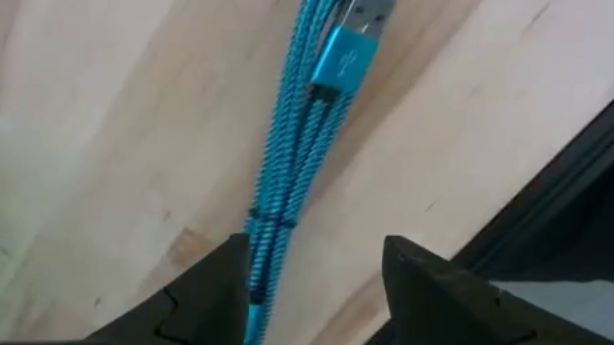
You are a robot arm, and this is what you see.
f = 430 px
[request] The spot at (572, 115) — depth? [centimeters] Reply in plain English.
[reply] The spot at (572, 115) is at a depth of 16.3 cm.
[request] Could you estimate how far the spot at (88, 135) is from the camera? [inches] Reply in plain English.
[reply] The distance between the lens and the spot at (88, 135) is 5.6 in.
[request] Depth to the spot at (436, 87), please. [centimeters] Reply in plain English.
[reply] Seen from the camera, the spot at (436, 87) lies at a depth of 15.1 cm.
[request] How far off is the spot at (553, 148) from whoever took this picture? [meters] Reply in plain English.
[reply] The spot at (553, 148) appears at a camera distance of 0.169 m.
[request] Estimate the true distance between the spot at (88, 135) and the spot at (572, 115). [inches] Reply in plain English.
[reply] The direct distance between the spot at (88, 135) and the spot at (572, 115) works out to 6.8 in.
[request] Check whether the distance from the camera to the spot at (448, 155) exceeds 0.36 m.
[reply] no
